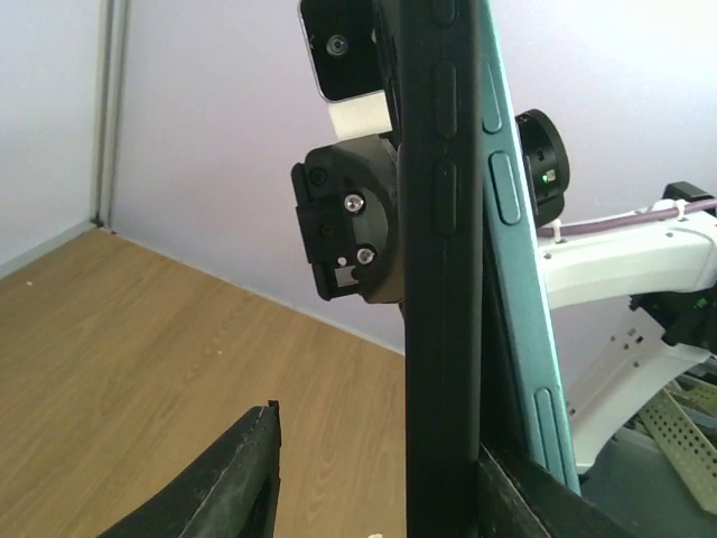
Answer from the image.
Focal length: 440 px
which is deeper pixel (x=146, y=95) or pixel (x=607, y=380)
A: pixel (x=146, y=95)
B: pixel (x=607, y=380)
A: pixel (x=146, y=95)
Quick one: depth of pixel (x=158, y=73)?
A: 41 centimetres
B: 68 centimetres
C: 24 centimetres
B: 68 centimetres
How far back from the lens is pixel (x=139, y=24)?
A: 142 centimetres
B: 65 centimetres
B: 65 centimetres
